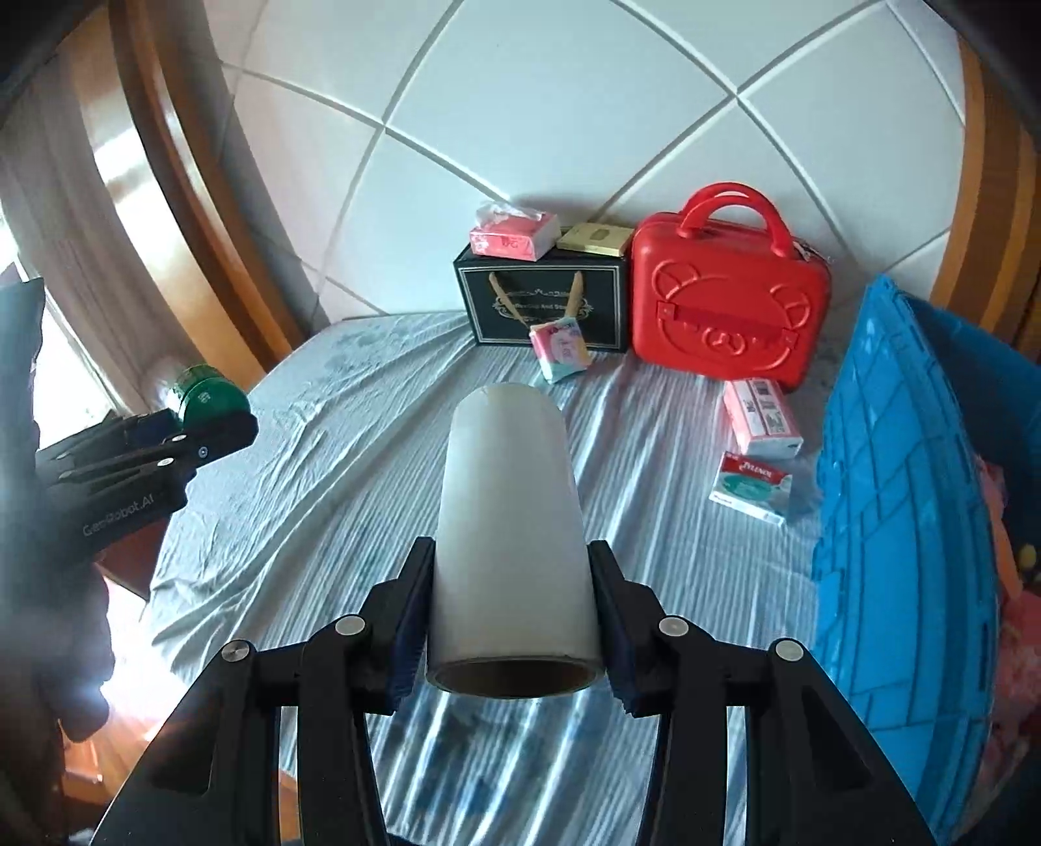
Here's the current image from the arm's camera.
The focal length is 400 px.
Prompt: To grab the jar from the side while staying clear of the white roll, approach from its left or right side, camera's view?
Response: left

Prompt: In a horizontally mirrored copy of this shot, the jar sits on which side of the white roll, left or right?
Response: right

